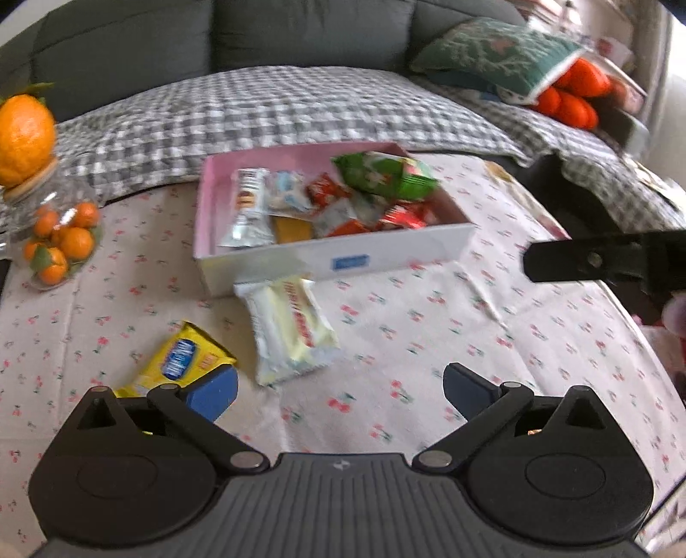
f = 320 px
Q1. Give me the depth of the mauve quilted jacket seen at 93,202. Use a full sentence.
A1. I can't spot any mauve quilted jacket.

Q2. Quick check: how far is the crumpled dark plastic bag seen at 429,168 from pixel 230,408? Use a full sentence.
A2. I can't spot any crumpled dark plastic bag.

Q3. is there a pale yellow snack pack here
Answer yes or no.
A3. yes

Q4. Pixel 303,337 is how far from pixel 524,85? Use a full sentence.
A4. Measured point to point, pixel 524,85 and pixel 303,337 are 741 millimeters apart.

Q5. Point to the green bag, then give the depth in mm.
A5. 386,173, 284 millimeters

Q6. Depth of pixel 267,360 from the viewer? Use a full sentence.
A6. Seen from the camera, pixel 267,360 lies at a depth of 218 millimeters.

